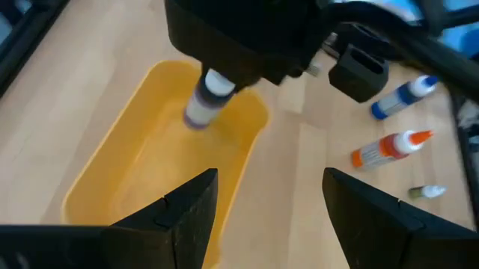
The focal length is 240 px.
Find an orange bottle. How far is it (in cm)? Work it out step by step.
Pixel: (398, 145)
Edges: (352, 160), (432, 135)
Size in pixels = sqrt((432 - 352)^2 + (160 - 135)^2) = 84 px
Physical size ≈ 11.3 cm
Distance = focal length * physical size / size in pixels = 240 * 11.3 / 84 = 32.3 cm
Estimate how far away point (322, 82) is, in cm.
42.9
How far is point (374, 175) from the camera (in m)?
0.38
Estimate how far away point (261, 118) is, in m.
0.29
